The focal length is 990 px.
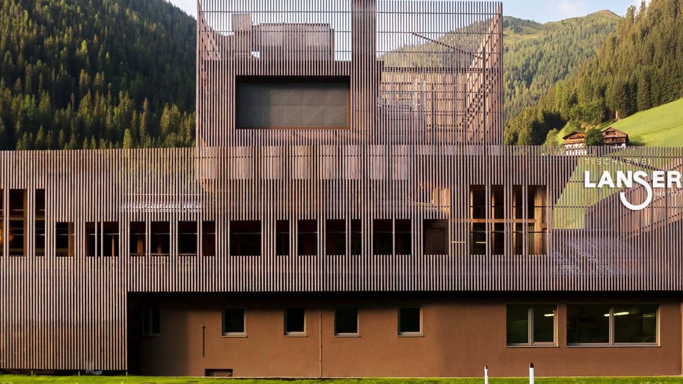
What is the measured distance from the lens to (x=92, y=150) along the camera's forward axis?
1460 inches

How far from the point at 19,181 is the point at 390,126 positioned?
46.5ft

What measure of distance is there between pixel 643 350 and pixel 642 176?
6.47 m

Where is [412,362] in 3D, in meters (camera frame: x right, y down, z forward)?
(2.61, 6.22, 36.51)

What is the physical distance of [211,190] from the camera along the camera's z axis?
37229mm

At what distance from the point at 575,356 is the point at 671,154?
8294 mm

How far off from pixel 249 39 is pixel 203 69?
86.7 inches

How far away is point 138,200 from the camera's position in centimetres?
3768

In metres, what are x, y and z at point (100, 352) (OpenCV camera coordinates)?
(-8.73, 5.84, 37.39)

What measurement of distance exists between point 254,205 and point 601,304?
44.1ft

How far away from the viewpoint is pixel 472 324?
1429 inches

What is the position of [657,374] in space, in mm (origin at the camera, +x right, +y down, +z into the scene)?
(11560, 6707, 35724)

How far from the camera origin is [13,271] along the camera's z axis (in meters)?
38.1

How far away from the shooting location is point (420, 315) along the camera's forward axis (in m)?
36.6

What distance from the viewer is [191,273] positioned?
122 feet

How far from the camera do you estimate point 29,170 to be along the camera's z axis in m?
38.3

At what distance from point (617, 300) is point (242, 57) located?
17431 millimetres

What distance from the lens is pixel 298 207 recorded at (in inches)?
1453
